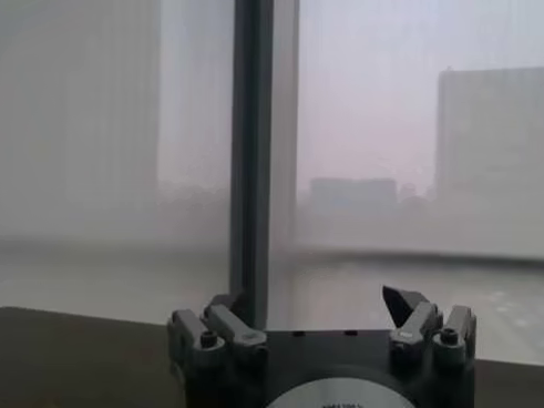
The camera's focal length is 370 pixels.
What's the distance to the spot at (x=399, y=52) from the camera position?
About 82 cm from the camera.
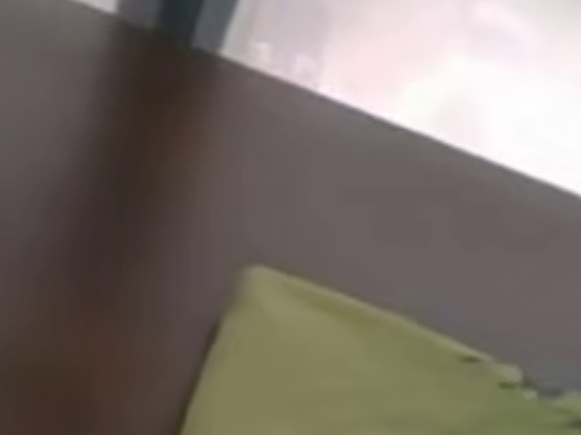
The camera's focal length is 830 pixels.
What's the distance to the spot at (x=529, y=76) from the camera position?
About 77 cm from the camera.
